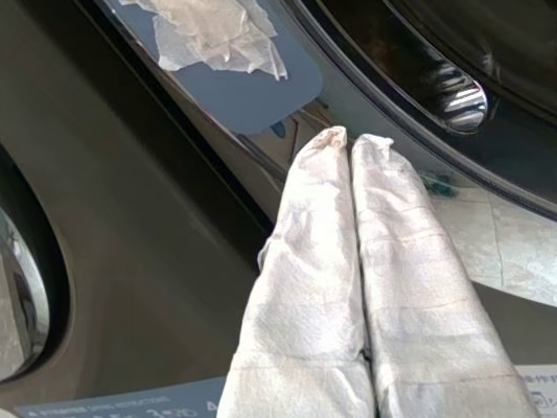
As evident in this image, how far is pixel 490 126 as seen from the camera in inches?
9.61

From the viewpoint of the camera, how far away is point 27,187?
454 millimetres

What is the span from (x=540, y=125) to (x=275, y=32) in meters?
0.11

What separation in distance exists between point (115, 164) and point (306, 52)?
24.4cm

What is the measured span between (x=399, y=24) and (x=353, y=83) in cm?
3.0

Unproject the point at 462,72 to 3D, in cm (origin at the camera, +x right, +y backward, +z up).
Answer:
(6.5, -23.8, 4.9)

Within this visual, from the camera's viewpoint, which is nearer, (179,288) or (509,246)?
(509,246)

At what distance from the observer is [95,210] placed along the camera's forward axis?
0.45 m

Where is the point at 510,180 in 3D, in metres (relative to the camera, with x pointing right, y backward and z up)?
(0.084, -0.245, 0.011)

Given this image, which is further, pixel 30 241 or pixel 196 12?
pixel 30 241

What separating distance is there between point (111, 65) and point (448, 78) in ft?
0.73

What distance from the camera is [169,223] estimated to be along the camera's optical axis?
1.496ft

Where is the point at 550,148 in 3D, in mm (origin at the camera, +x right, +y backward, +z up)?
(100, -246, 22)

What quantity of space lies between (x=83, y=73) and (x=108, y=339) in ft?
0.80

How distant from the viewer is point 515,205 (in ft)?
0.84

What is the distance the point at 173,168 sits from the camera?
44.0cm

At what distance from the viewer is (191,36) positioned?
223 millimetres

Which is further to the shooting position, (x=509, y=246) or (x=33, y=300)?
(x=33, y=300)

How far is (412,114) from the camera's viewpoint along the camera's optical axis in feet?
0.76

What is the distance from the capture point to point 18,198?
0.45m

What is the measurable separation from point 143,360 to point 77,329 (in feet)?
0.20
